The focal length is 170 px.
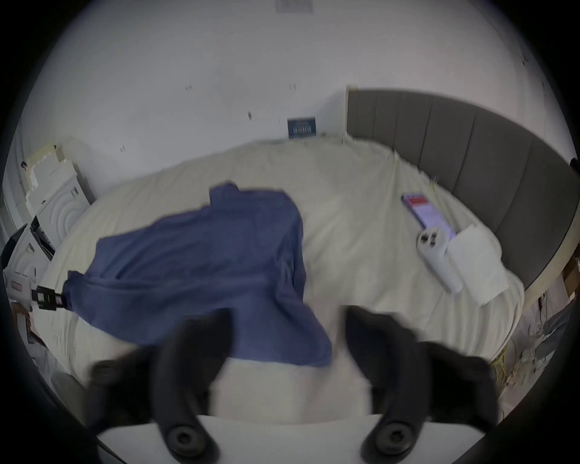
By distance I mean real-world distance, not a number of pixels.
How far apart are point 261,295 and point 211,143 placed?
1.049 meters

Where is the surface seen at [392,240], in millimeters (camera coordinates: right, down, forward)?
(187, 15, 279)

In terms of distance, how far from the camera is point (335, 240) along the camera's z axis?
0.295 m

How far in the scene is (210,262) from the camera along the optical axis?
0.279 m

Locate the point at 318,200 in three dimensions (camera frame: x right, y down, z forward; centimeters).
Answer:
(6.3, -7.2, 37.8)

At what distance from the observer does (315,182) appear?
0.440 meters

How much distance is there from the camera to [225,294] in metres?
0.231

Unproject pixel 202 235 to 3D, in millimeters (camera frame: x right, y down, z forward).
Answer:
(-182, 7, 327)

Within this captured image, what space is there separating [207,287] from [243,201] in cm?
19.6

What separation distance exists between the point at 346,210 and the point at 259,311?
0.845ft

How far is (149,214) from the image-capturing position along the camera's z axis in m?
0.430

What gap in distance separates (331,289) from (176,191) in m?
0.599

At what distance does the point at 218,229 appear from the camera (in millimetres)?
333

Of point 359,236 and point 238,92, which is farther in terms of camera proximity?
point 238,92

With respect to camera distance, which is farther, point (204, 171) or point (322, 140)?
point (322, 140)

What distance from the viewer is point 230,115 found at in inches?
32.56

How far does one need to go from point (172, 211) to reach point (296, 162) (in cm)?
42.6

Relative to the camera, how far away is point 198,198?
45.6 centimetres

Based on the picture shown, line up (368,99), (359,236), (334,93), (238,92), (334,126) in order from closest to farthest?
(359,236)
(368,99)
(238,92)
(334,93)
(334,126)

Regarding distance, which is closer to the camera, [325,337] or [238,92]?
[325,337]

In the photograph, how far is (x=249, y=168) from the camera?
563mm

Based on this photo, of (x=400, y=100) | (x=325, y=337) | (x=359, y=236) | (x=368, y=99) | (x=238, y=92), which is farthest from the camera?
(x=238, y=92)

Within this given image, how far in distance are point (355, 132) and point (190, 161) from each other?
36.41 inches
